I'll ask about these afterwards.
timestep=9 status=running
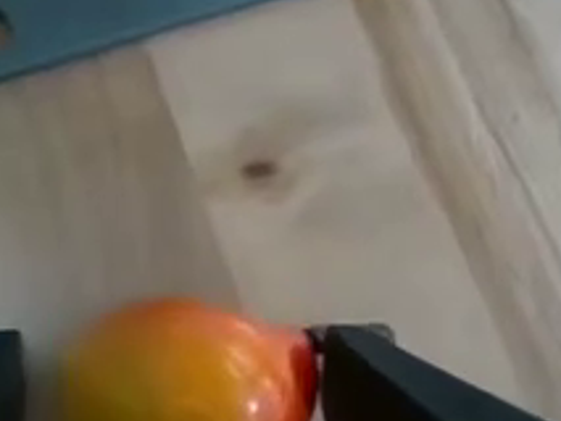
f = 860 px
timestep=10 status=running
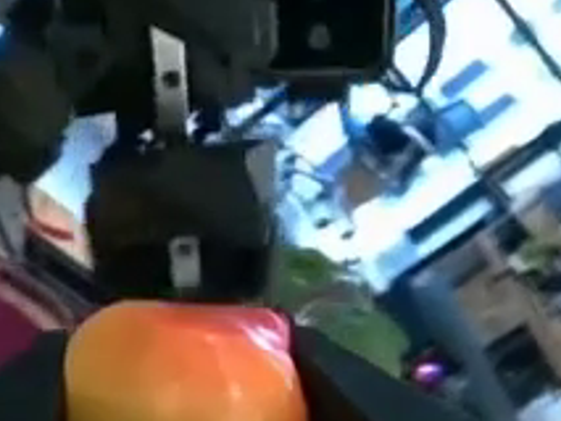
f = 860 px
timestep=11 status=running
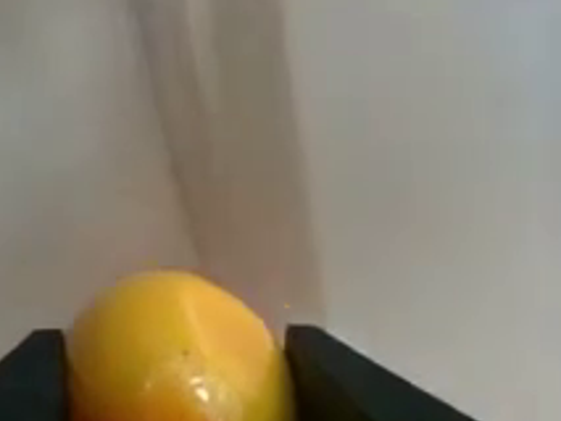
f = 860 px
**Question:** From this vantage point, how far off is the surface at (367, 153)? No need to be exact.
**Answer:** Roughly 5 inches

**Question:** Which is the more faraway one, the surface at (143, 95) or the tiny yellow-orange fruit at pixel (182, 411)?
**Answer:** The surface at (143, 95)

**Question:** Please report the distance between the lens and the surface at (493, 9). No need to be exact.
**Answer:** Roughly 5 inches

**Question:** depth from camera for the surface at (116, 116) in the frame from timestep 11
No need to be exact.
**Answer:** Roughly 5 inches

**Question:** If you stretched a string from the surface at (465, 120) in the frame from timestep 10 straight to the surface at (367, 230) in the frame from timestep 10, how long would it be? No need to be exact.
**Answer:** Roughly 31 inches

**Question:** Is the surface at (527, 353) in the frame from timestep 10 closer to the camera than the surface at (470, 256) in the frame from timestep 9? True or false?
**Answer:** False

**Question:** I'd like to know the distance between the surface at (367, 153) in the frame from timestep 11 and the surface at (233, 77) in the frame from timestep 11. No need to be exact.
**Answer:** Roughly 1 inch

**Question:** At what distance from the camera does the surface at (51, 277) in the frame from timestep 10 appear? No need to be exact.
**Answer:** Roughly 30 inches

